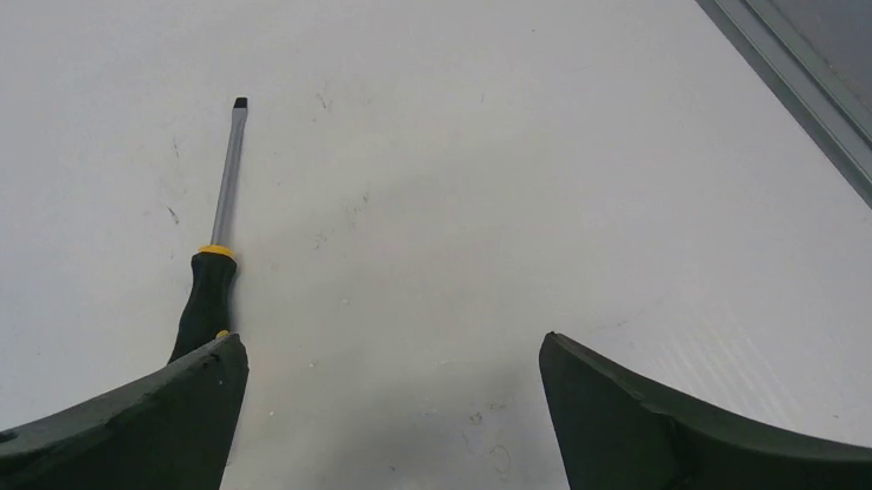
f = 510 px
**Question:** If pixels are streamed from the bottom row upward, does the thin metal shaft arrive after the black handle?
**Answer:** Yes

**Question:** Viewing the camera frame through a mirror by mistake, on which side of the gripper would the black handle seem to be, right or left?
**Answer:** Right

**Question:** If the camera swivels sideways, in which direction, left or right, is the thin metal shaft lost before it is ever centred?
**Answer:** Right

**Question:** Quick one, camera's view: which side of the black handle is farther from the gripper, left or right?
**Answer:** Left

